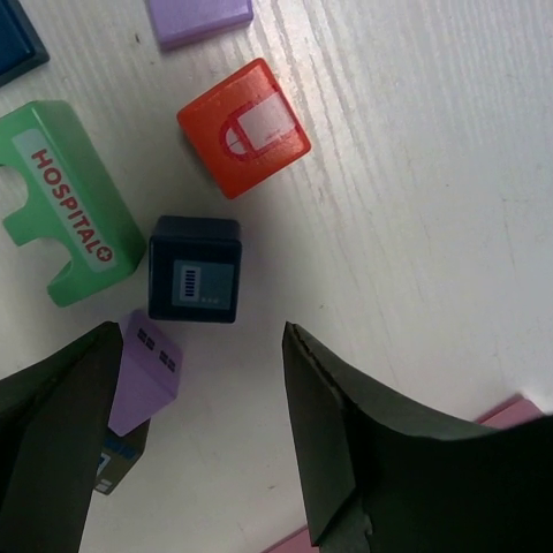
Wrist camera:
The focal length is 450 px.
| required lateral move for the green block at 75,206 | Left. |
| the purple block at 182,22 left/right from fingers | Left: 0.5 centimeters. |
| TCP lateral offset to the dark blue cube at 195,252 | Left: 0.2 centimeters. |
| the dark blue cube at 195,252 approach-axis distance ahead of gripper | 1.7 centimeters. |
